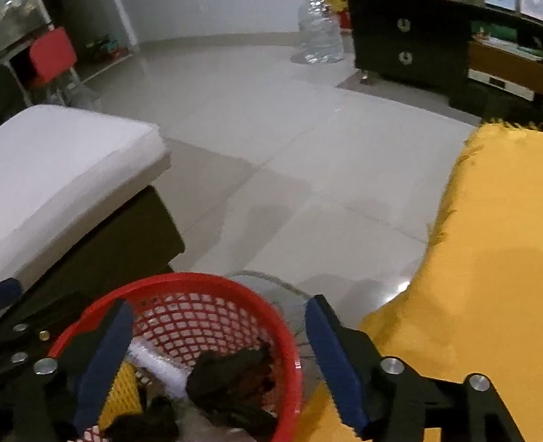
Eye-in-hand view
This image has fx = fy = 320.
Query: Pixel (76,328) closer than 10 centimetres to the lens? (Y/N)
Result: N
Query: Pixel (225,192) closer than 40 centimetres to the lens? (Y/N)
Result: N
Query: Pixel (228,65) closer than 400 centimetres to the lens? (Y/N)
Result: Y
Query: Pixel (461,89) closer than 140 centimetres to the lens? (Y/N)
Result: Y
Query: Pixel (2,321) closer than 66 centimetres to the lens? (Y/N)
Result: Y
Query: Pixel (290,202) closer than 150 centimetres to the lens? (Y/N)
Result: Y
